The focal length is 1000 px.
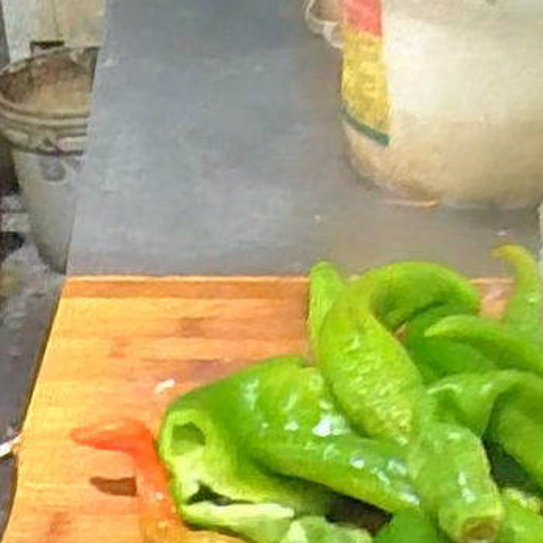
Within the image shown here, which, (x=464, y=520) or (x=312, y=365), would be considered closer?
(x=464, y=520)

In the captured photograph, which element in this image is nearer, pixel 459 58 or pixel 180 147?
pixel 459 58

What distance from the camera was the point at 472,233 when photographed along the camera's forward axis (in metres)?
0.711

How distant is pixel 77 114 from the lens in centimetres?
177.6

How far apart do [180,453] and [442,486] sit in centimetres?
11.7

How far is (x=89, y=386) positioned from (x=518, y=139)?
34.6cm

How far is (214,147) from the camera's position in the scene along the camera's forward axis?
2.662 feet

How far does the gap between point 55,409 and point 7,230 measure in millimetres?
1615

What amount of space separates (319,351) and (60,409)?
0.143 metres

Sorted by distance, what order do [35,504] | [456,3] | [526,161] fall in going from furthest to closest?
[526,161]
[456,3]
[35,504]

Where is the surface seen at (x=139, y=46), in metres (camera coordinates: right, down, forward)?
(-0.133, -0.228, 1.017)

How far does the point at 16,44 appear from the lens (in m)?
1.951

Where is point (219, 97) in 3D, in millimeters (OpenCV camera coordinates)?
(-46, -153, 885)

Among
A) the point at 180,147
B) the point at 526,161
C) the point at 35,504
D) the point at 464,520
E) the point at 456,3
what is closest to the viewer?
the point at 464,520

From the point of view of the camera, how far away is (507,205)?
0.730m

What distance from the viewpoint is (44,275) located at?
1929mm

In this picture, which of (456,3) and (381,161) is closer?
(456,3)

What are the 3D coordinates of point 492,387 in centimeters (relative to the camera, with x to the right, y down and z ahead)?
(9.0, 4.8, 41.1)

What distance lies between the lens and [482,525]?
374 millimetres

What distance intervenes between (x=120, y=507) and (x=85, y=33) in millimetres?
1597

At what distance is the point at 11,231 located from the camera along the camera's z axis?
206.0 cm

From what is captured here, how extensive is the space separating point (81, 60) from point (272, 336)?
153.0cm

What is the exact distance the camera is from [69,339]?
57.4 cm
